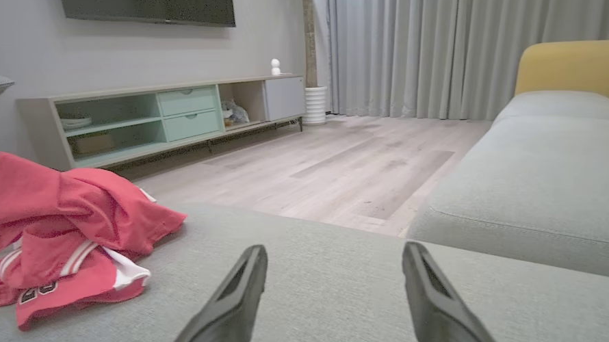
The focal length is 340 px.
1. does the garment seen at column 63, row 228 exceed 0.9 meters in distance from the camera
no
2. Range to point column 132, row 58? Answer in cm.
226.6 centimeters
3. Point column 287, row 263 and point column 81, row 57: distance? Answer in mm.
2143 millimeters
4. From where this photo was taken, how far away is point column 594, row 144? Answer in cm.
80.0 centimeters
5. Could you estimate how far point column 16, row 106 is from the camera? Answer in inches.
68.5 inches
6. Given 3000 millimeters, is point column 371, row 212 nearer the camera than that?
yes
